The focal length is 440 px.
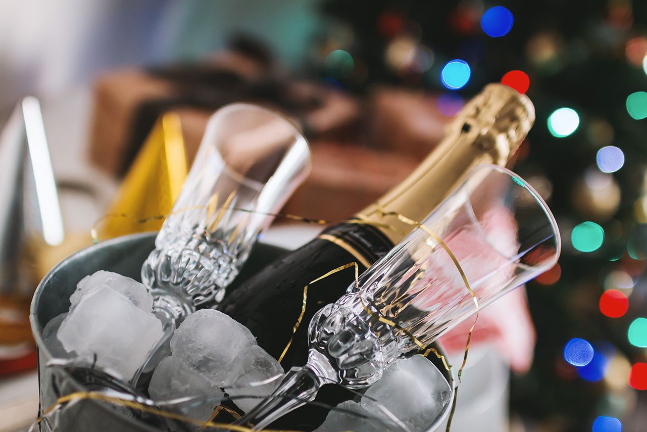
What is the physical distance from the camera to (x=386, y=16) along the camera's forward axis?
229 centimetres

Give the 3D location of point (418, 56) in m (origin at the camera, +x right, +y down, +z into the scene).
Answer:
(0.47, -0.79, 2.20)

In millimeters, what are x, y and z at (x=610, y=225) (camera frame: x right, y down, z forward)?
(911, 31, 1404)

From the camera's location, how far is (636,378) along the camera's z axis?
1.56 metres

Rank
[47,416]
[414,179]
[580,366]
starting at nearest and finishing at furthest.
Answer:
[47,416] < [414,179] < [580,366]

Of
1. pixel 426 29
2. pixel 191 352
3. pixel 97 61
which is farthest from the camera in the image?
pixel 97 61

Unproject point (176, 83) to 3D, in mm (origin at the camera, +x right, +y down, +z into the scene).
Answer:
(-631, -570, 1902)

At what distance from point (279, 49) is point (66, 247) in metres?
3.65

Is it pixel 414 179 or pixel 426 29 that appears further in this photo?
pixel 426 29

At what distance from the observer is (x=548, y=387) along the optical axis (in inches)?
57.8

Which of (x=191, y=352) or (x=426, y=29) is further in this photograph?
(x=426, y=29)

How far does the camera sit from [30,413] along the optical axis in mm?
362

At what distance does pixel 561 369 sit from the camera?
1.46 m

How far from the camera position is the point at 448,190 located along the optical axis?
452mm

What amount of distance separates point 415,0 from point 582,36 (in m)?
0.98

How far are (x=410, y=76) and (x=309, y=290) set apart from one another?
2199 mm

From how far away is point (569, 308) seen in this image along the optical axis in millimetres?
1446

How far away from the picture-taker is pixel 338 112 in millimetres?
2047

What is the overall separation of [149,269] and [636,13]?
1.60 meters

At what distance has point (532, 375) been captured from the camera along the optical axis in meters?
1.48

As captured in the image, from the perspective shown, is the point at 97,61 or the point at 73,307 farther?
the point at 97,61

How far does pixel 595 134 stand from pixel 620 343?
706 millimetres

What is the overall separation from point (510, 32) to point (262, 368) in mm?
1816
